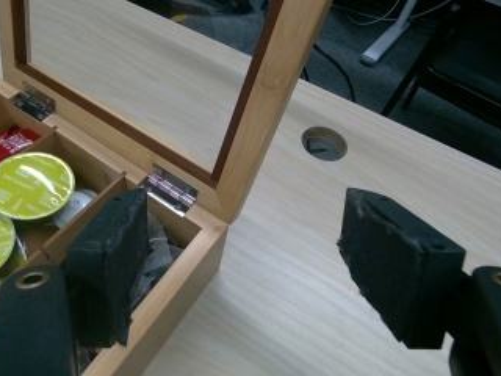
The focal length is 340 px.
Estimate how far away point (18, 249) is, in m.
0.21
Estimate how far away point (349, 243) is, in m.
0.09
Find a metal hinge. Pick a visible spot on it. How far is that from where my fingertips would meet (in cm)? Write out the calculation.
Where the fingertips would meet: pixel (242, 207), depth: about 11.2 cm
Metal hinge: pixel (168, 188), depth: about 23.0 cm
Ahead = object depth - fingertip depth = 23.0 - 11.2 = 11.8 cm
Right of the fingertips: about -4.1 cm
Down from the fingertips: about -0.6 cm
Straight-line distance = sqrt(ahead^2 + right^2 + down^2) = sqrt(11.8^2 + (-4.1)^2 + (-0.6)^2) = 12.5 cm
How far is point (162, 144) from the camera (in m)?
0.23
